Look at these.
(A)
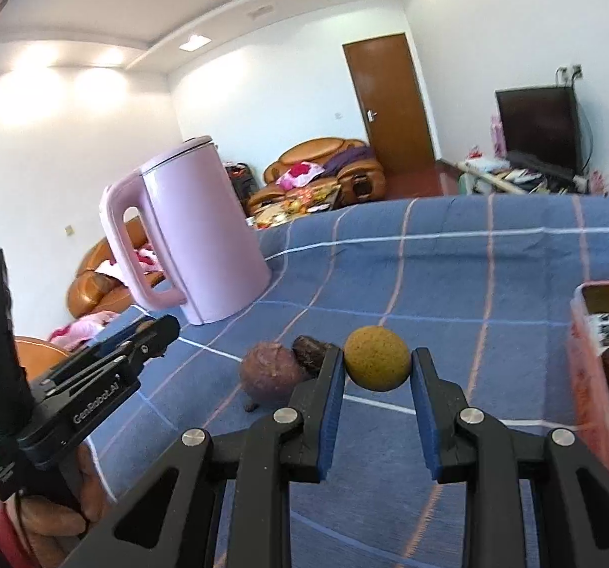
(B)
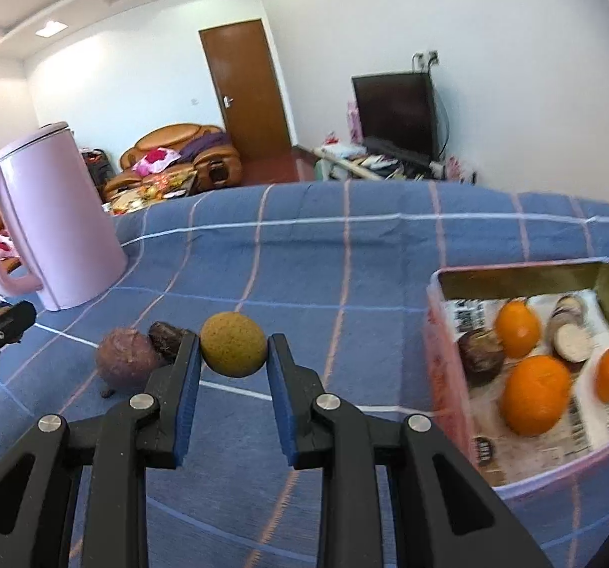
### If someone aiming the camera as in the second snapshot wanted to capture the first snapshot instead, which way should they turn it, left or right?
left

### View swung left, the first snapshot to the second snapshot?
no

